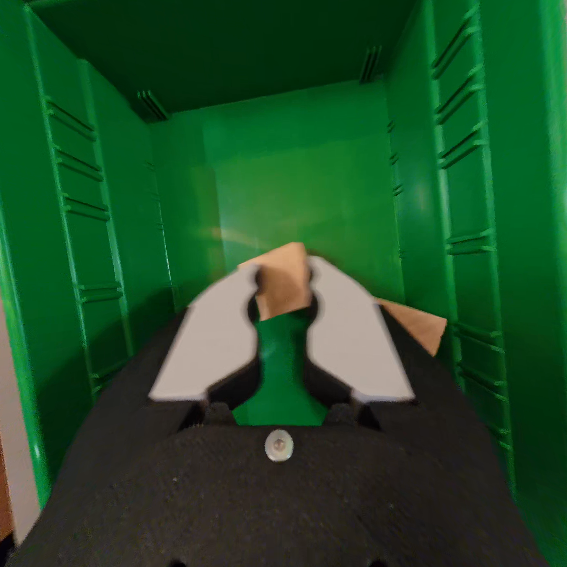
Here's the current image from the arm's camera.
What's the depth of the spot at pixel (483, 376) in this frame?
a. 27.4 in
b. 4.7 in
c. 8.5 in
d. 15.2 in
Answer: b
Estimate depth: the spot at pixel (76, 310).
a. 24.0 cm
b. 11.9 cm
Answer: b
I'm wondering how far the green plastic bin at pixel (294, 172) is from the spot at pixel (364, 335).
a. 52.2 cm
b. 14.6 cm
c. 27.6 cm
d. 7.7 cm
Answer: b
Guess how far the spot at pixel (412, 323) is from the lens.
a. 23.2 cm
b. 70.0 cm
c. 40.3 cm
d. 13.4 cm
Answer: d
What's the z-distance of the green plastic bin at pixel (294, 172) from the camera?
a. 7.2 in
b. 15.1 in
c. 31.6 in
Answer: a
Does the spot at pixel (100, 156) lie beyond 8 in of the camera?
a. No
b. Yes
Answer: a
